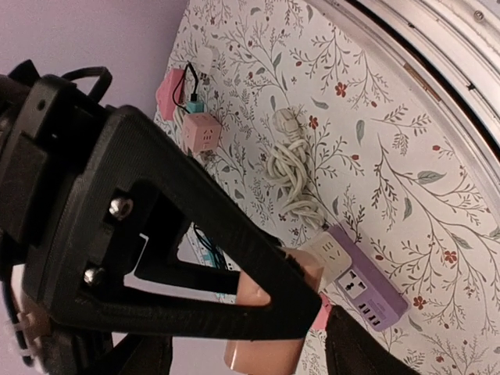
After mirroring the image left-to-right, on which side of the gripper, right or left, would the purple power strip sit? left
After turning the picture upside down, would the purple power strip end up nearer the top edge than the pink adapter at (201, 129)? yes
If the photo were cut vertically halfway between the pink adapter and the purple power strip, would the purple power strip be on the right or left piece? right
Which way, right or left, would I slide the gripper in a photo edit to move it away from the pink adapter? right
